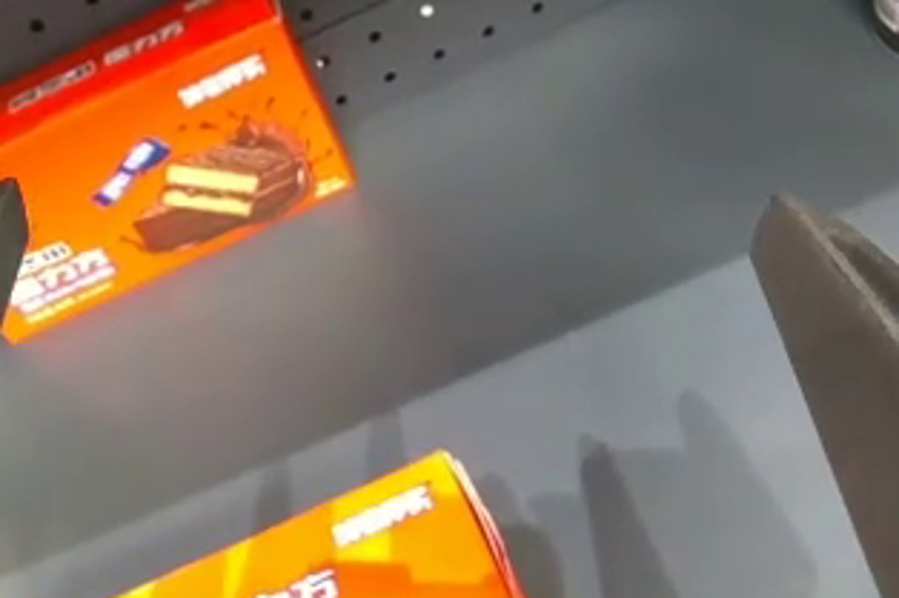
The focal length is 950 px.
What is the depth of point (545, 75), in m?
0.434
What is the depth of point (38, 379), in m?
0.427
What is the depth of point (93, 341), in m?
0.429
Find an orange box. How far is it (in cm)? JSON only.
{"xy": [164, 138], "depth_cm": 38.4}
